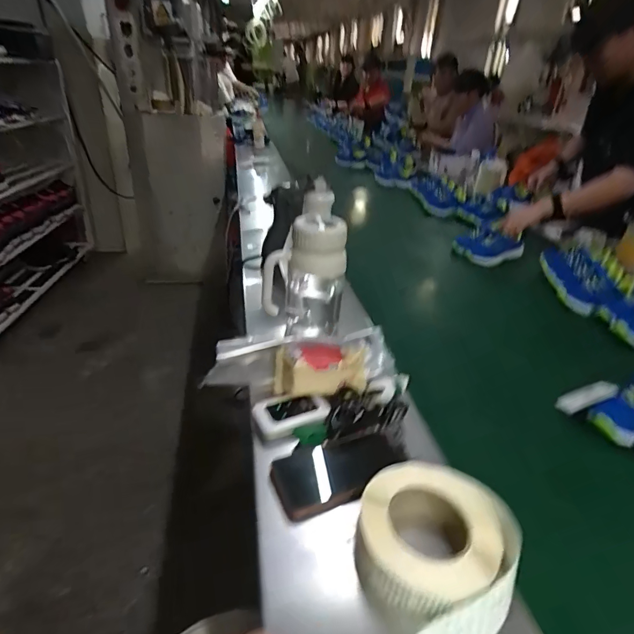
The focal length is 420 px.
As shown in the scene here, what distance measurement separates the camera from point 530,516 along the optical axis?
39.60 inches

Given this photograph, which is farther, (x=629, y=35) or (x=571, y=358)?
(x=629, y=35)

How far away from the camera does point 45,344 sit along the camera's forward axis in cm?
173.9

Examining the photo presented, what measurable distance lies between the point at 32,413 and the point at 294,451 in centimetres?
153.2

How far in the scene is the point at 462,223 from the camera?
1.611 m

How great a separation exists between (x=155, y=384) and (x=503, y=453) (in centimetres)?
132.7

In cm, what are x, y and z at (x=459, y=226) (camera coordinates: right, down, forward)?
(54.6, -34.7, 161.4)

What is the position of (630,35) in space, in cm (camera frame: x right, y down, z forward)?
(93.0, -83.6, 125.3)

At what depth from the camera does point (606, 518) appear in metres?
0.978

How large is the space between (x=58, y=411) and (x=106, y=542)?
2.278ft

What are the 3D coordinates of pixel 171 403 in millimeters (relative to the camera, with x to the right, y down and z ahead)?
(-587, 351, 1711)

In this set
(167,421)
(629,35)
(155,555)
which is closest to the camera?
(155,555)

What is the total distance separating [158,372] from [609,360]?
1564 mm

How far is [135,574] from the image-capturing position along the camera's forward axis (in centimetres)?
106.0

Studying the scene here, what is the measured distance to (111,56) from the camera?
5.648ft

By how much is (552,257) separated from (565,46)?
2.306ft

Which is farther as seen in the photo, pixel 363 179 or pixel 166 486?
pixel 363 179

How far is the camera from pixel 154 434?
1614 millimetres

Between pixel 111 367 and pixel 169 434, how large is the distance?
1.380 feet

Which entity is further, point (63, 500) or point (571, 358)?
point (63, 500)

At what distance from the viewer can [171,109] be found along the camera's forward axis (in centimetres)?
199.2

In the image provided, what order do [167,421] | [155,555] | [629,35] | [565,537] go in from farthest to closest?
[167,421], [629,35], [155,555], [565,537]

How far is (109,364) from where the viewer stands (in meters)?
1.777
